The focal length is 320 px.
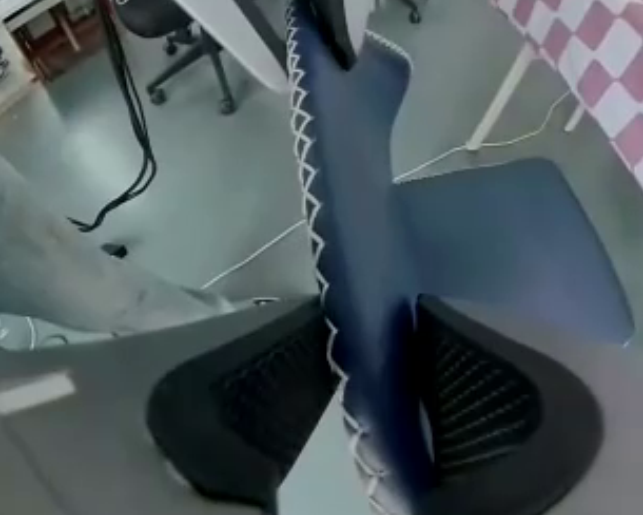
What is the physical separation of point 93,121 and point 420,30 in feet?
5.405

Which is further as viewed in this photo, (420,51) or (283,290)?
(420,51)

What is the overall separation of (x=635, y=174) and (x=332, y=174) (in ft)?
1.933

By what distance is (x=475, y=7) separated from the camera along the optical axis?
133.3 centimetres

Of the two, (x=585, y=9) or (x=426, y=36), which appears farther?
(x=426, y=36)

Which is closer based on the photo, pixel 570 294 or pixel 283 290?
pixel 570 294

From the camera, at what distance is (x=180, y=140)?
3.718 feet

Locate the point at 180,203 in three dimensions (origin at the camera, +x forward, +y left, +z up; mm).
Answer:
(1041, 472, 157)

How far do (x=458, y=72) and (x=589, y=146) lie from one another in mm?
673

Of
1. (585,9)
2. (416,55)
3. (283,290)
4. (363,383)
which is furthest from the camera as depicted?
(416,55)

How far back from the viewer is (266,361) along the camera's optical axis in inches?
3.12

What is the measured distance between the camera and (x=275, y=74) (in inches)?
5.29

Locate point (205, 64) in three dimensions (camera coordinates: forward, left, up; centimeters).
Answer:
(127.5, 57.9, 84.5)

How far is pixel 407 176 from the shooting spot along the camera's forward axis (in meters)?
1.008

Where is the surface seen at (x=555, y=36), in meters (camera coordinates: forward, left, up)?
(0.418, -0.470, 0.416)

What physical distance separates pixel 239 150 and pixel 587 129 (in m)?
1.450

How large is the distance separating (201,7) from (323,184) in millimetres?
96

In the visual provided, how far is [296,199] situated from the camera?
3.316 ft

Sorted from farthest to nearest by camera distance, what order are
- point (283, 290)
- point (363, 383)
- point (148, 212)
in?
point (148, 212), point (283, 290), point (363, 383)

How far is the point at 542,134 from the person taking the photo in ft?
3.290

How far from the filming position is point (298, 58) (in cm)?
11.7

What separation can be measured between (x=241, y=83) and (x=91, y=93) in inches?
31.11

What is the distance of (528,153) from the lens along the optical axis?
98.4 centimetres
